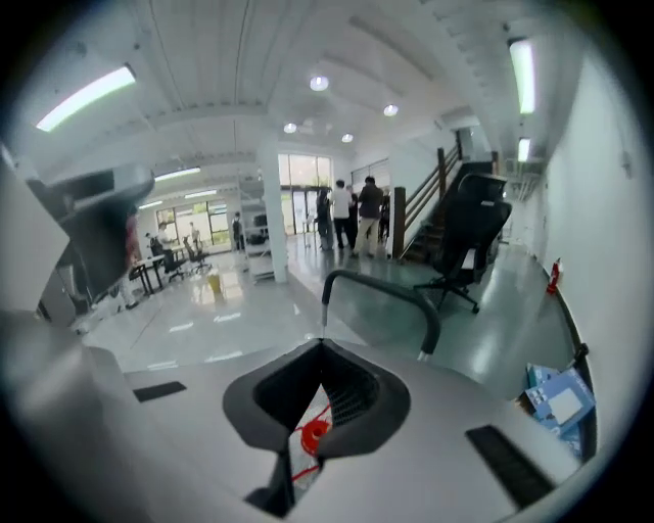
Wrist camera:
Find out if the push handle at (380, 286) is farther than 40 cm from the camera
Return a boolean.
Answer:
True
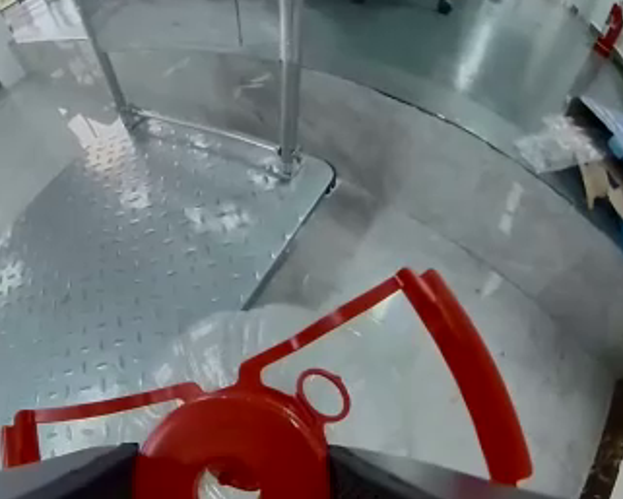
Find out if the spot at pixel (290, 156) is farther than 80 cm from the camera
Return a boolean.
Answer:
False
